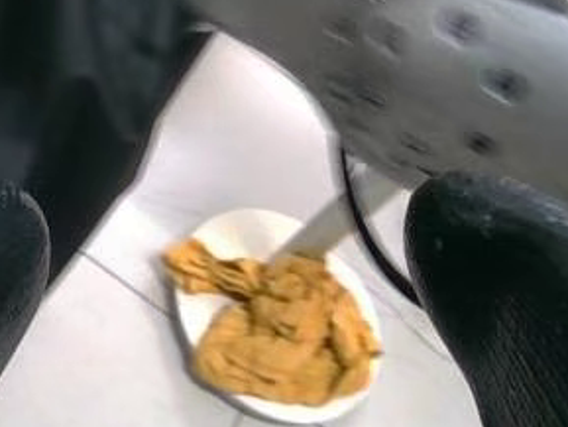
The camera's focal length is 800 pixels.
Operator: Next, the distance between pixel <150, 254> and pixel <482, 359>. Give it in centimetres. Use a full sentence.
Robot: The estimated distance from pixel <482, 359> to pixel <150, 254> is 85.3 cm.
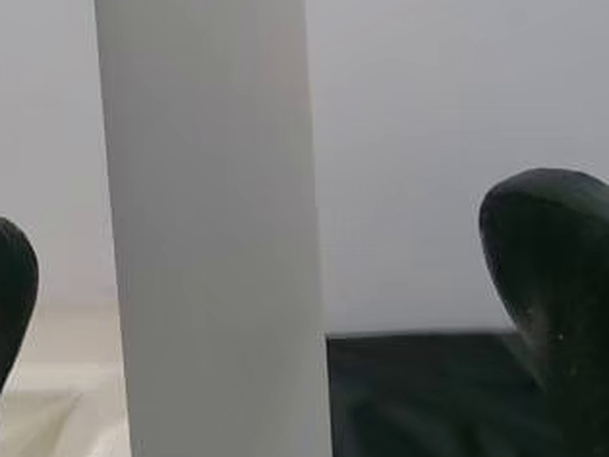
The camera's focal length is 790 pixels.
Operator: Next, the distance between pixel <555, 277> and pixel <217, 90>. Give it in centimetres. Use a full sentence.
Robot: The estimated distance from pixel <217, 90> to pixel <555, 277> is 5.1 cm.
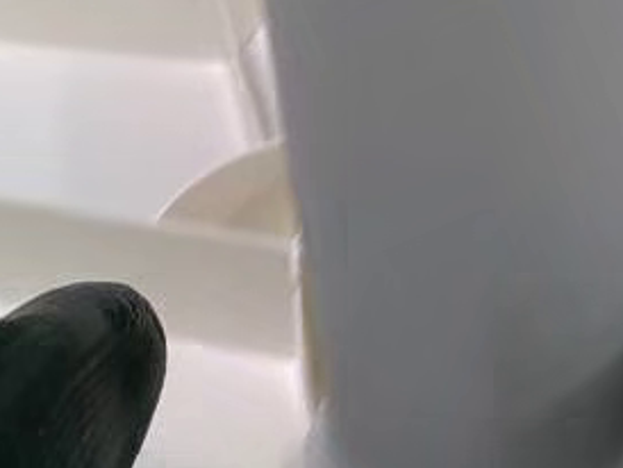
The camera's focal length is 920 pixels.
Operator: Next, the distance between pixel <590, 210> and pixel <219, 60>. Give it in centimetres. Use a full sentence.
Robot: The estimated distance from pixel <219, 60> to pixel <590, 210> is 20.9 cm.
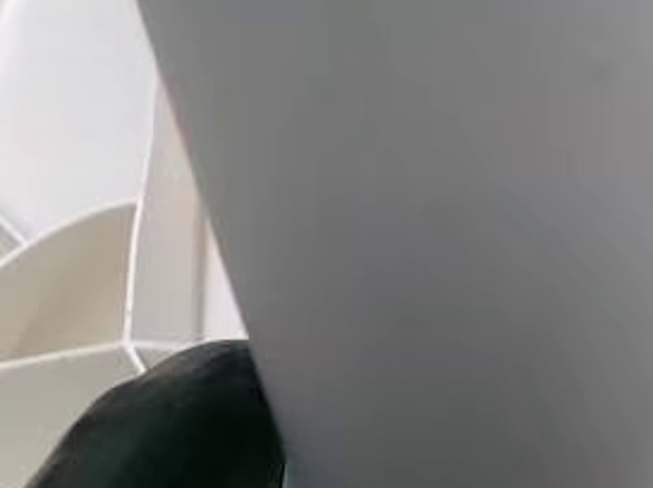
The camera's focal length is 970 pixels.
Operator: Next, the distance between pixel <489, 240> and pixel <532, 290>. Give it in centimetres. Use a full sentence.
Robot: The estimated distance from pixel <532, 290> to pixel <489, 240> is 0.5 cm.
